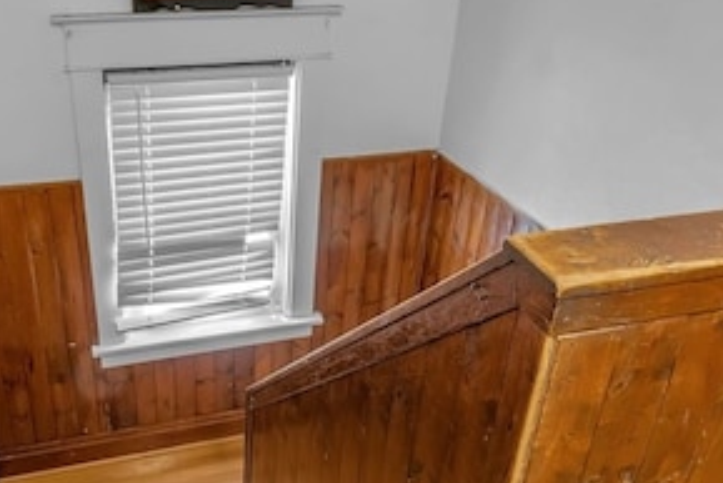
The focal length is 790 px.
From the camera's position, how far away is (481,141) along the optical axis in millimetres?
3290

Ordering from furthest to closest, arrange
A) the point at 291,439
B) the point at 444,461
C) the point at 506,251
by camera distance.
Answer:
the point at 291,439
the point at 444,461
the point at 506,251

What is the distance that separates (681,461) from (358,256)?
2588 mm

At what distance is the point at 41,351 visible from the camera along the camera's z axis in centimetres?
330

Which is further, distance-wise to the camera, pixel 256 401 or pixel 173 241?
pixel 173 241

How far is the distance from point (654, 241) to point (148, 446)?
10.6ft

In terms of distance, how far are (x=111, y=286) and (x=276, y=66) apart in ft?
3.82

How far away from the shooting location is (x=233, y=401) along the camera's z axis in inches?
152

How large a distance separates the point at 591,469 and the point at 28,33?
247cm

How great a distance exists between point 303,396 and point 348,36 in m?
1.68

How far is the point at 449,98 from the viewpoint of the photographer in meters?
3.49

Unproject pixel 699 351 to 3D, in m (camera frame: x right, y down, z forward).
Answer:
(0.43, 0.14, 1.07)

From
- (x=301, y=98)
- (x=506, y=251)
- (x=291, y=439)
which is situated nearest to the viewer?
(x=506, y=251)

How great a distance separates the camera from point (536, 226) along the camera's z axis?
2.98 m

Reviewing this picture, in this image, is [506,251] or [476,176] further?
[476,176]

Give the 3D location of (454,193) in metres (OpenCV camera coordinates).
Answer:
(0.39, -0.20, 3.52)

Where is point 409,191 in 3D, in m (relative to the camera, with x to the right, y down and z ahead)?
(0.20, -0.22, 3.68)

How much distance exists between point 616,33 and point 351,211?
4.74 ft

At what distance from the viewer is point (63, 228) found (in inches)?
123

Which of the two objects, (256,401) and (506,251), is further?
(256,401)

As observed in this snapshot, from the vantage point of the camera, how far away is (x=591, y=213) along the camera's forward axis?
2.67m

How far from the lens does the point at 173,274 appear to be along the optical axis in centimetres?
344

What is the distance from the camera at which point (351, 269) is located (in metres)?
3.74
